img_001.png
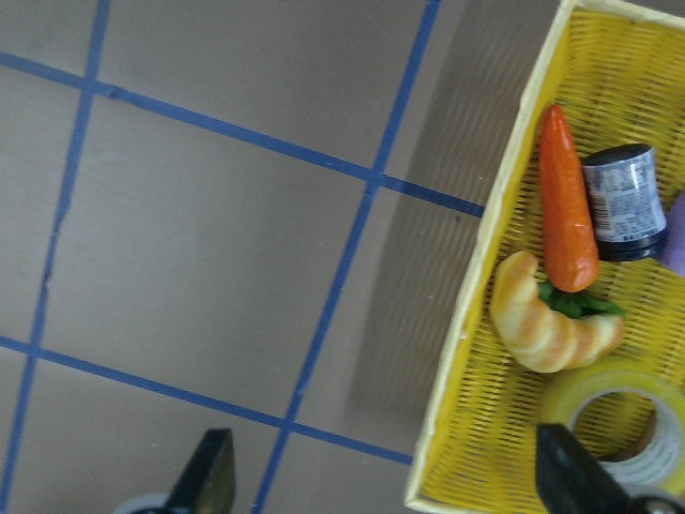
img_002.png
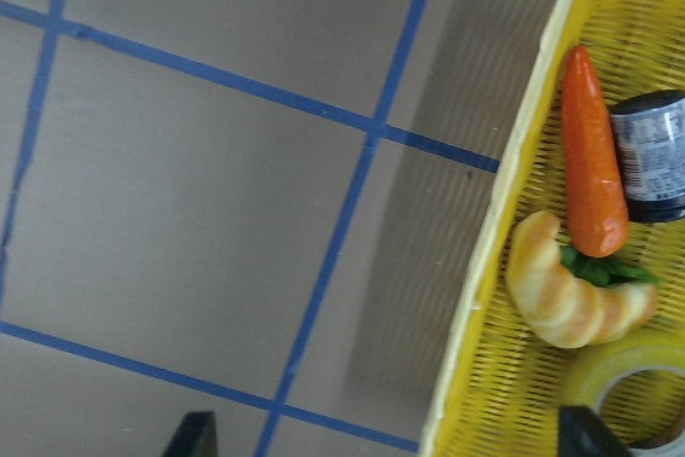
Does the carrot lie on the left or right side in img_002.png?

right

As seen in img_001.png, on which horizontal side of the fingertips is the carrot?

right

